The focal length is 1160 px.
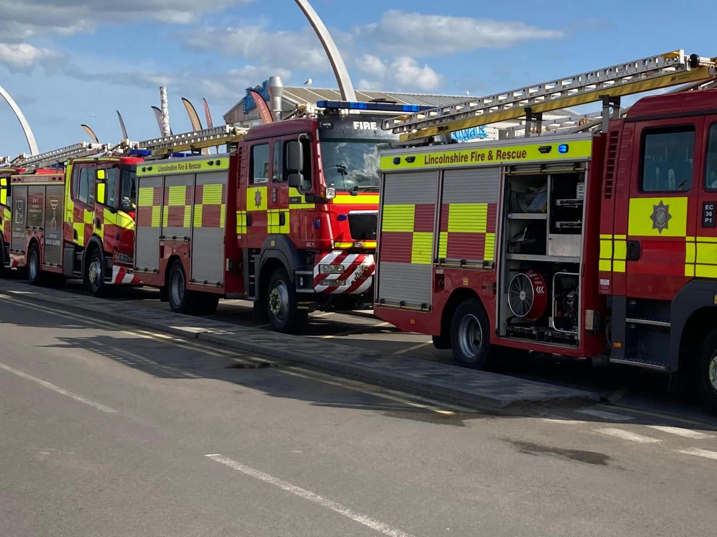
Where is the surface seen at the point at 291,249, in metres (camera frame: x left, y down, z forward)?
(0.95, -0.27, 17.05)

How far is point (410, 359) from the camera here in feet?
46.3

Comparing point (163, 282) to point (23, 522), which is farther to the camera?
point (163, 282)

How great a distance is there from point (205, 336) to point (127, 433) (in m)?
7.34

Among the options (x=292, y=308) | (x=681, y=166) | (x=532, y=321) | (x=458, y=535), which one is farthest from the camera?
(x=292, y=308)

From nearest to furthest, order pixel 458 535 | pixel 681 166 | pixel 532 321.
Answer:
pixel 458 535
pixel 681 166
pixel 532 321

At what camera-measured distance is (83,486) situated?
764 cm

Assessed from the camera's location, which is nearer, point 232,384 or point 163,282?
point 232,384

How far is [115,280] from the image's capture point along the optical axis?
24.5m

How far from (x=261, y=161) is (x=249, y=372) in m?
5.60

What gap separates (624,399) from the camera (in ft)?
37.2

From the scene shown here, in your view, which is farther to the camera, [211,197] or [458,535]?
[211,197]

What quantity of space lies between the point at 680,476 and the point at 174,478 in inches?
133

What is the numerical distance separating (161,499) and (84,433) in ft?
8.12

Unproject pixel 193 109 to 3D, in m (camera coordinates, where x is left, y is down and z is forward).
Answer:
(5.38, -5.21, 38.86)

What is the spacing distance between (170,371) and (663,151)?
610 cm

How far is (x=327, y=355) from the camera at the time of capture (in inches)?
563

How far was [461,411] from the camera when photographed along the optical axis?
10607 millimetres

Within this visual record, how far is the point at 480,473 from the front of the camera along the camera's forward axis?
7867 millimetres

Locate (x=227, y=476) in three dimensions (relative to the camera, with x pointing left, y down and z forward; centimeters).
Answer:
(86, 138, 788)

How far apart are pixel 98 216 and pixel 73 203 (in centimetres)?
180

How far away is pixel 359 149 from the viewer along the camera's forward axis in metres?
16.9

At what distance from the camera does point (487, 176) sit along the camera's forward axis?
1294cm
